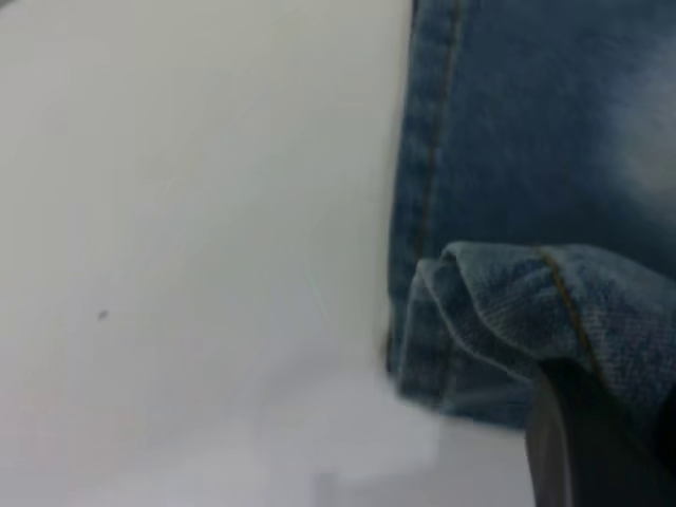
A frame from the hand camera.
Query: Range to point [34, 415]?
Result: about 29.4 cm
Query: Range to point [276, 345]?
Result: about 27.2 cm
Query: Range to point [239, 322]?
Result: about 28.0 cm
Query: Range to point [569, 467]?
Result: about 9.1 cm
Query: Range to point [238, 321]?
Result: about 28.0 cm
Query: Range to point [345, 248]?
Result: about 27.7 cm
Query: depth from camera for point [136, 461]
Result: about 27.3 cm
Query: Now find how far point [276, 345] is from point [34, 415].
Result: about 11.8 cm
